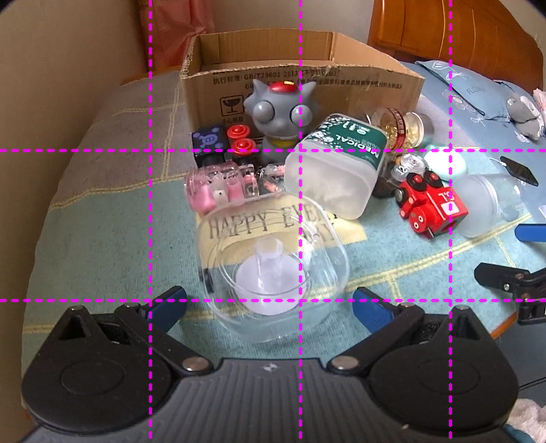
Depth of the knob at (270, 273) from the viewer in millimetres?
Approx. 160 mm

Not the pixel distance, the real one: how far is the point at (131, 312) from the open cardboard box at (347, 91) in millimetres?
Approx. 242 mm

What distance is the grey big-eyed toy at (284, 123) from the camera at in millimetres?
Approx. 177 mm

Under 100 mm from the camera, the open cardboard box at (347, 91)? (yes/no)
No

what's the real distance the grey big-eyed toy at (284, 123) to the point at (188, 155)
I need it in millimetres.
Approx. 103 mm

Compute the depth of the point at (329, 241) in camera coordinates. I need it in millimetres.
Approx. 175 mm

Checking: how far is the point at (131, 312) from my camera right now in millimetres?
Approx. 83 mm

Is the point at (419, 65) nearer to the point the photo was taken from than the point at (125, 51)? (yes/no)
No

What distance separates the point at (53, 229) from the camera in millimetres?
Approx. 176 mm

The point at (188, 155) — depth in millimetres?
Approx. 229 mm

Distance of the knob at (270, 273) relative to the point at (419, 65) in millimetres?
Approx. 1215 mm

